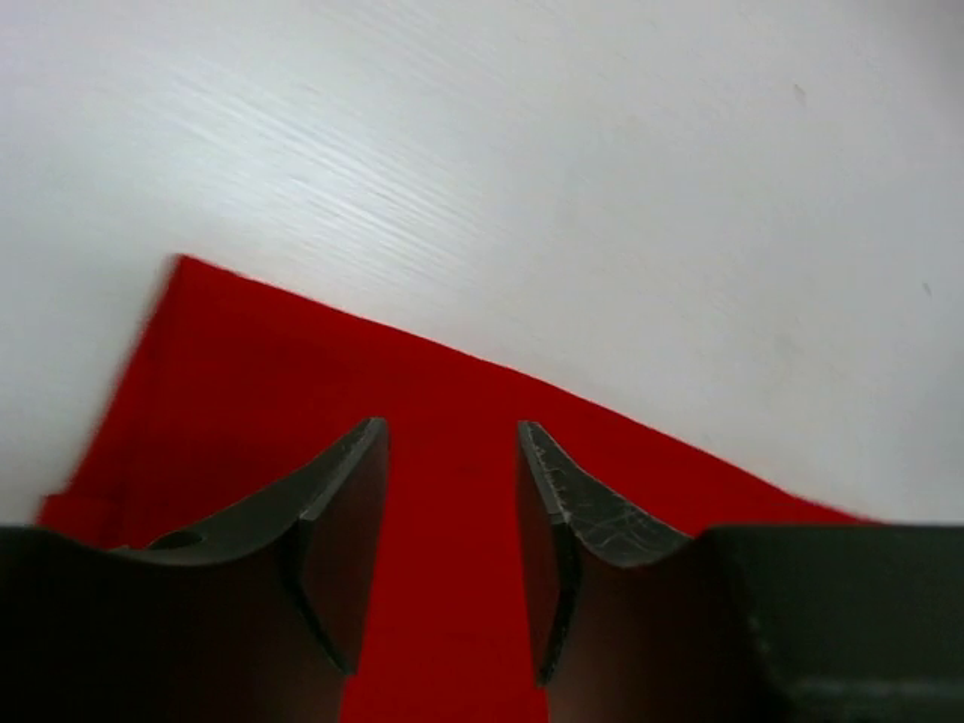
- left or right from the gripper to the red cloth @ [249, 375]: Left
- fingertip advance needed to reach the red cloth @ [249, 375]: 6.2 centimeters
